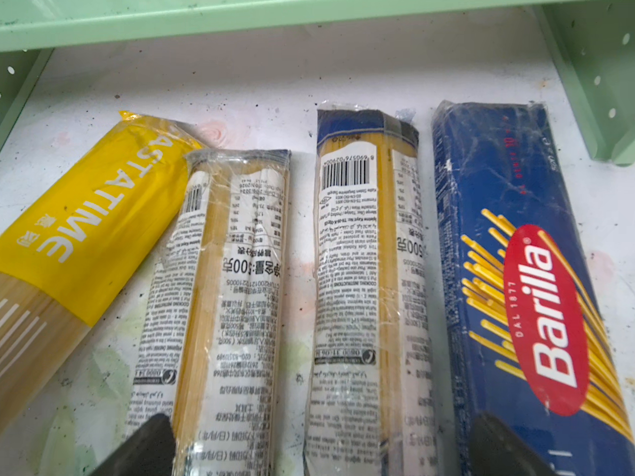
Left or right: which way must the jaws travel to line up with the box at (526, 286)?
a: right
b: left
a
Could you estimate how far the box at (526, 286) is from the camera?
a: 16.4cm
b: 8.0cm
a
